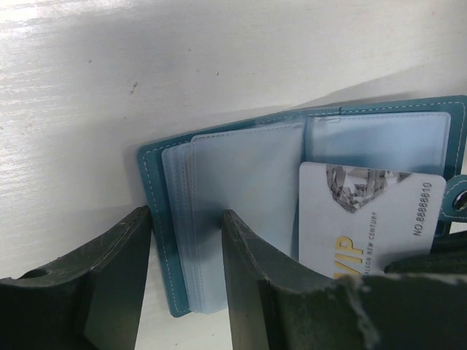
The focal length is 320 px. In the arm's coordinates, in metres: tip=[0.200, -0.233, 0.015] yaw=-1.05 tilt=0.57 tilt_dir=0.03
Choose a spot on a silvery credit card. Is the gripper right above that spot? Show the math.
Silvery credit card: pixel (369, 208)
Going straight down, the gripper lands at: (186, 213)
Error right in the picture: about 0.079 m
Error up in the picture: about 0.005 m
Picture right, in the arm's axes = (cos(yaw), sin(yaw)) = (cos(-1.05), sin(-1.05)) = (0.498, -0.867)
Picture up, in the arm's axes = (-sin(yaw), cos(yaw)) = (0.867, 0.498)
Move = error right * picture right + error up * picture up = 0.079 * (0.498, -0.867) + 0.005 * (0.867, 0.498) = (0.044, -0.066) m
Target = tip + move = (0.200, -0.233) + (0.044, -0.066) = (0.244, -0.299) m
Length of the move = sqrt(0.044^2 + (-0.066)^2) = 0.079 m
Lined up (within 0.02 m)? 0.079 >= 0.02, so no
